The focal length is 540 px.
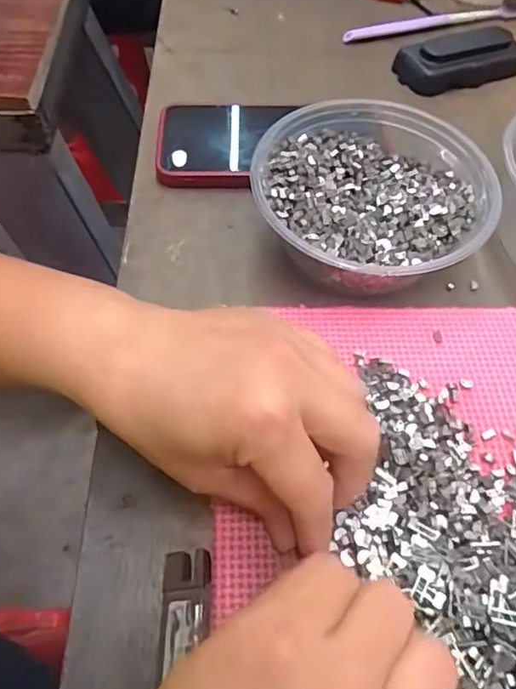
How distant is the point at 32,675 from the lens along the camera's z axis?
1.300 ft

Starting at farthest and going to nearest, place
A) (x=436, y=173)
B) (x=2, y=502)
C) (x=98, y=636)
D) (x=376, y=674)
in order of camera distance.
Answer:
1. (x=2, y=502)
2. (x=436, y=173)
3. (x=98, y=636)
4. (x=376, y=674)

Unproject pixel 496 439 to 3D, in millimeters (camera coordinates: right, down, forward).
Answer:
(116, 45, 273)

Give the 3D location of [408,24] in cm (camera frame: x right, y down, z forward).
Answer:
(13.8, -29.2, 46.1)

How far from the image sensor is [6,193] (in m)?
0.572

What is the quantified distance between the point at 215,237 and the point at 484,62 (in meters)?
0.283

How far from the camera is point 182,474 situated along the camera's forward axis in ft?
0.710

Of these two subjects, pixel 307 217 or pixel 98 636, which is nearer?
pixel 98 636

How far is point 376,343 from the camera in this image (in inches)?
11.65

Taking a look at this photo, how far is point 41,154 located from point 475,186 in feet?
1.374

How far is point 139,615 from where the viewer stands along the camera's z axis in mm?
249

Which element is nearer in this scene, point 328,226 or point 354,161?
point 328,226

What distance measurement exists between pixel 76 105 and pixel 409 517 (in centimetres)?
73.5

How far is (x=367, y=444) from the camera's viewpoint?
0.214 m

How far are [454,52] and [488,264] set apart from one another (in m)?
0.204

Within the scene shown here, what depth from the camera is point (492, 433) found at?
0.273 metres

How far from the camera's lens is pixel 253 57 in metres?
0.441

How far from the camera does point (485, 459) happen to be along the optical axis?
268 mm

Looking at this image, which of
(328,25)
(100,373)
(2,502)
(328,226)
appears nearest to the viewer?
(100,373)

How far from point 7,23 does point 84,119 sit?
0.252 metres

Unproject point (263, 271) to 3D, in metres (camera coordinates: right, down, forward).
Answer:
(0.004, -0.047, 0.333)

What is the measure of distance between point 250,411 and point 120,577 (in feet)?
0.384

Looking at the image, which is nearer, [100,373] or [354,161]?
[100,373]
